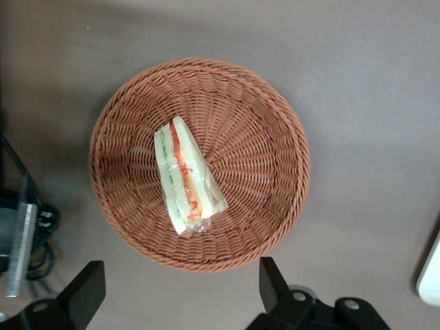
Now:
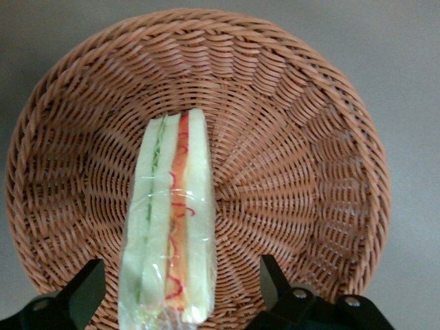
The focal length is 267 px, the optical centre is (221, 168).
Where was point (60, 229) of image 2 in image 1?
[130, 212]
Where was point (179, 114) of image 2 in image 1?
[168, 123]
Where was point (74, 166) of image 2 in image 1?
[124, 175]
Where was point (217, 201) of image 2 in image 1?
[210, 163]
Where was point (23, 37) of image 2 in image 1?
[67, 114]
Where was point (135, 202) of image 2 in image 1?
[162, 176]
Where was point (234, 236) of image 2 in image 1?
[229, 180]
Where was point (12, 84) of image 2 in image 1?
[72, 143]
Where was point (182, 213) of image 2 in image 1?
[186, 172]
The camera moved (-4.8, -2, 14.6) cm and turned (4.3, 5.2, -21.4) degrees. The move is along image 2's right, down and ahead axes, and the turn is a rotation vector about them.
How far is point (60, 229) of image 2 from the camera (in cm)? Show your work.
In image 1: (130, 212)
Lens distortion: small
Corrected for the turn = (130, 212) rotated by (-4.3, -5.2, 21.4) degrees = (87, 192)
Disparity in y = 192 − 229 = -37 px
Pixels from centre = 192 − 168 = 24 px
Depth = (focal length × move down − pixels from centre × move ahead) ÷ disparity = (267 × (-2) − 24 × 14.6) ÷ (-37) = (-534 − 350.4) ÷ (-37) = -884.4 ÷ (-37) = 23.9 cm
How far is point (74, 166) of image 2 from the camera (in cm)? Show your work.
In image 1: (124, 175)
Lens distortion: small
Corrected for the turn = (124, 175) rotated by (-4.3, -5.2, 21.4) degrees = (97, 153)
Disparity in x = 97 − 74 = 23 px
Pixels from centre = 97 − 221 = -124 px
Depth = (focal length × move right − pixels from centre × move ahead) ÷ disparity = (267 × (-4.8) − (-124) × 14.6) ÷ 23 = (-1281.6 − (-1810.4)) ÷ 23 = 528.8 ÷ 23 = 23.0 cm
